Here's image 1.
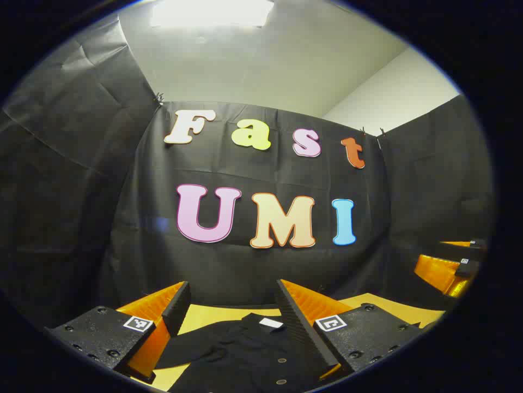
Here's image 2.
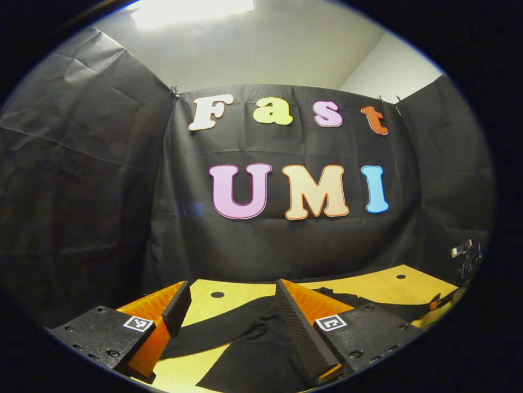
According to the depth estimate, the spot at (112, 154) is 0.496 m from the camera.
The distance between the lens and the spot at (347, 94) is 0.923 m.
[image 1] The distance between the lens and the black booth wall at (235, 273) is 0.689 m.
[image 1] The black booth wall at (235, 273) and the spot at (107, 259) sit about 0.638 m from each other.
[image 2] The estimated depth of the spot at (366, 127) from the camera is 0.870 m.
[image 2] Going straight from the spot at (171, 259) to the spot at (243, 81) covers 2.107 m.
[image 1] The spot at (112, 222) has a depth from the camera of 0.594 m.
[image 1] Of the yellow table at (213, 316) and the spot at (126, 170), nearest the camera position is the yellow table at (213, 316).
